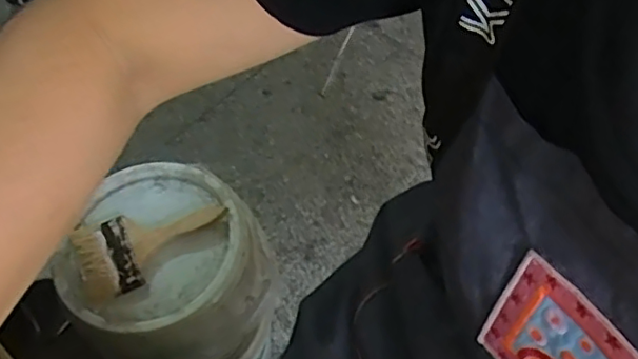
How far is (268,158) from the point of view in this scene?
1.501 metres

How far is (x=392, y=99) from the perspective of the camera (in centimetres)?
152.4

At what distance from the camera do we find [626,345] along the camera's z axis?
10.20 inches

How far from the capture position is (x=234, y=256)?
2.653ft

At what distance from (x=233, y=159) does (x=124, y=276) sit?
0.692 metres

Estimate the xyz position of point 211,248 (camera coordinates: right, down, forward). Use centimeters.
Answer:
(-14.0, 9.0, 81.8)

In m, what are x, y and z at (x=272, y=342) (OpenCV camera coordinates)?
(-0.088, 0.304, 1.188)

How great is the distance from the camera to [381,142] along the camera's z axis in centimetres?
141.7

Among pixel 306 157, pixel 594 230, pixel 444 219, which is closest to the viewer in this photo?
pixel 594 230

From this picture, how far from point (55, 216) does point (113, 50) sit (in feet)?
0.267

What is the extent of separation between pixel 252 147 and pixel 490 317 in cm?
118.3

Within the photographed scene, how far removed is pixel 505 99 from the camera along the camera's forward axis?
0.261 metres

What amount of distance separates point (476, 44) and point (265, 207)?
112.4 cm

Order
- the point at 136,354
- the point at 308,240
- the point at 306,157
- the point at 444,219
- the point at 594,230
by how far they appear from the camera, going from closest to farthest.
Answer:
1. the point at 594,230
2. the point at 444,219
3. the point at 136,354
4. the point at 308,240
5. the point at 306,157

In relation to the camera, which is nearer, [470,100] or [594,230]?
[594,230]

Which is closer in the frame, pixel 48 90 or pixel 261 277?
pixel 48 90

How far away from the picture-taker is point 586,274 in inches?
10.46

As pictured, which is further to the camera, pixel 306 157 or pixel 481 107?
pixel 306 157

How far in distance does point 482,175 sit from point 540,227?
0.034m

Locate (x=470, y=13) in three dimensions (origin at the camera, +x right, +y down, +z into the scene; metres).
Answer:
(0.063, -0.070, 0.261)

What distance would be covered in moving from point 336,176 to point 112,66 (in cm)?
118.6

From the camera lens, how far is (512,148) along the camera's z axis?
26.6cm

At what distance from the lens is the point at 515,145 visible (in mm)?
263
